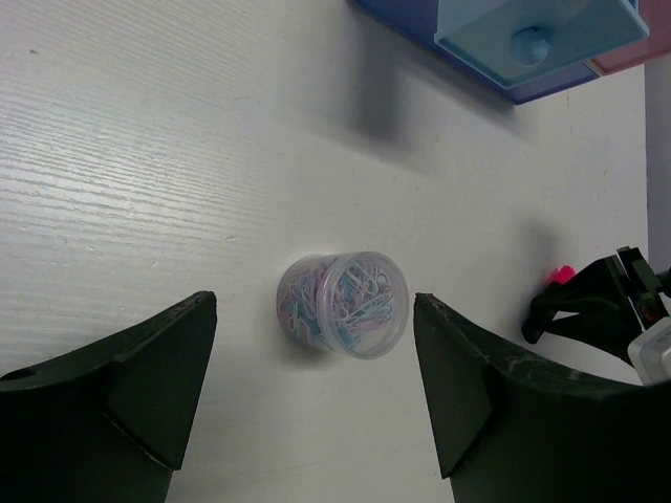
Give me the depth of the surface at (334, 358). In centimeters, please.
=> 27.3 centimetres
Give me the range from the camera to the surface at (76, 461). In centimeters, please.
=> 6.9 centimetres
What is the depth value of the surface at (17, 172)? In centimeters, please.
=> 17.8 centimetres
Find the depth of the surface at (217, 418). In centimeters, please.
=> 22.5 centimetres
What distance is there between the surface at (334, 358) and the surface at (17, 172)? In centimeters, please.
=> 20.0 centimetres
